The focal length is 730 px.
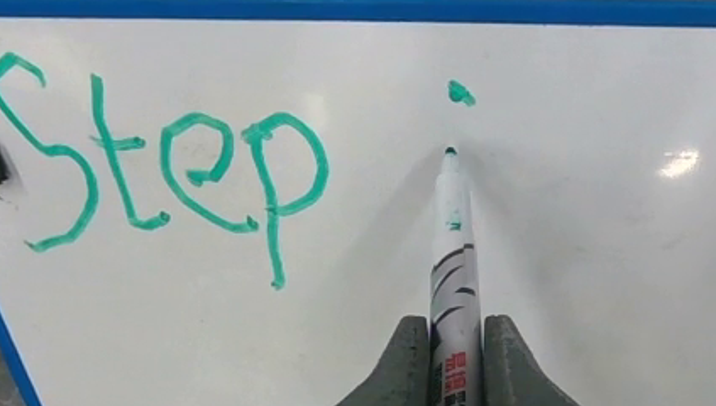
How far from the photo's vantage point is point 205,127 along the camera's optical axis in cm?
20.7

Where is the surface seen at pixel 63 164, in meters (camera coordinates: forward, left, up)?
(0.223, 0.082, 0.010)

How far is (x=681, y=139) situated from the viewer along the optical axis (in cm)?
17.5

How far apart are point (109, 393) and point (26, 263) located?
0.054 meters

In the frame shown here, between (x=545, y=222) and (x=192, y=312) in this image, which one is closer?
(x=545, y=222)

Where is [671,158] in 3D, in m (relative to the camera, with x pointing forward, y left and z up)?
(0.178, -0.080, 0.012)

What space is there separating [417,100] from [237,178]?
5.7 centimetres

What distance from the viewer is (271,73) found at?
194 mm

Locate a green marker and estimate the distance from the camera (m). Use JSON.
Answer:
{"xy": [451, 246], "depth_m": 0.156}

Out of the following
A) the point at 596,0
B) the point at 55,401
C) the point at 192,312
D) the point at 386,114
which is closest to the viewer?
the point at 596,0

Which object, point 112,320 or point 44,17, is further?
point 112,320

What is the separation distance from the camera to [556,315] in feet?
0.683

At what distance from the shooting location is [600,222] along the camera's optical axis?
191 mm

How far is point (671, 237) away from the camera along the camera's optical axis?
0.614 feet

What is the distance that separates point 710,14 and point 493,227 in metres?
0.077

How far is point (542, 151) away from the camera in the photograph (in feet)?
0.609

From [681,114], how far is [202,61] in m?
0.122

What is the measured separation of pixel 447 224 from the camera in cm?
16.3
